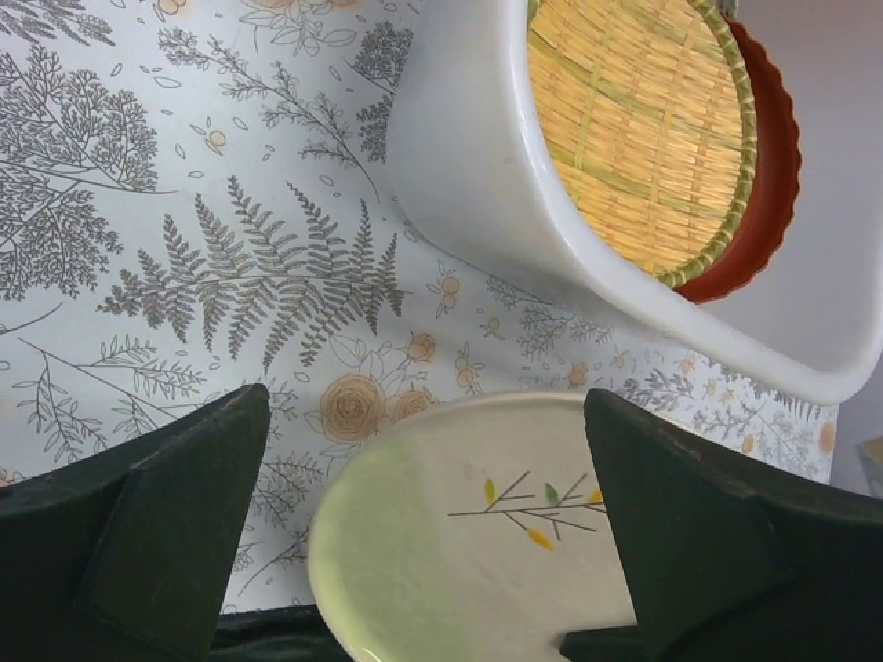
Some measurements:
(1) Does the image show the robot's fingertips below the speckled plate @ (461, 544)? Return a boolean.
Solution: false
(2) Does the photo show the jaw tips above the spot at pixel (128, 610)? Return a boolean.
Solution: true
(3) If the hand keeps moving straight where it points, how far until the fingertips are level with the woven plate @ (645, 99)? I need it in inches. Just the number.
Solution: 8.2
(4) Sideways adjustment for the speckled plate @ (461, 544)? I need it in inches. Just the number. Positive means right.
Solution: 0.6
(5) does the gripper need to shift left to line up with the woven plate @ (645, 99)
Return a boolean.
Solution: false
